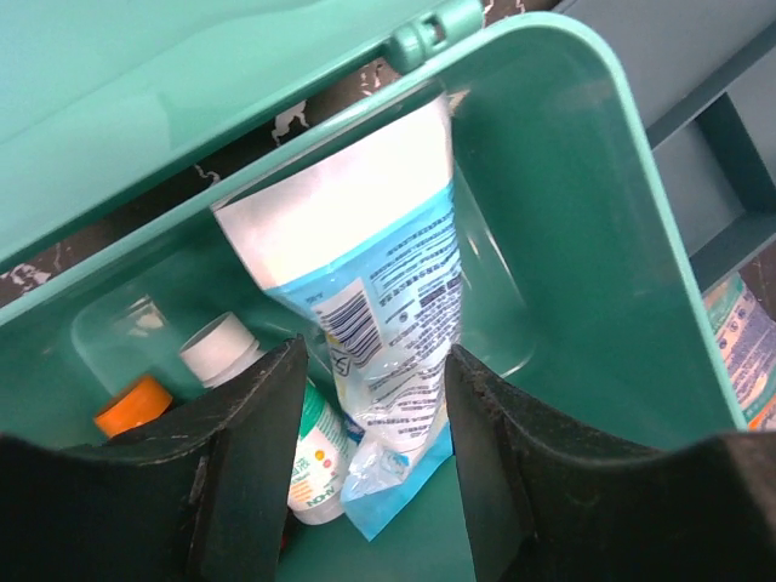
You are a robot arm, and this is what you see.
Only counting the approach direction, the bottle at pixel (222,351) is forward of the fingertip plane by 26 millimetres.
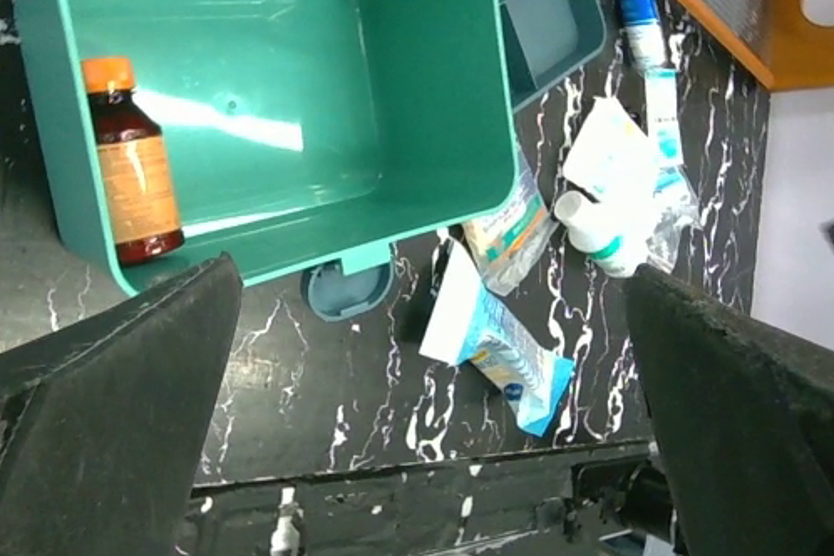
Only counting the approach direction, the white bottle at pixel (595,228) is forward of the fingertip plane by 249 millimetres.
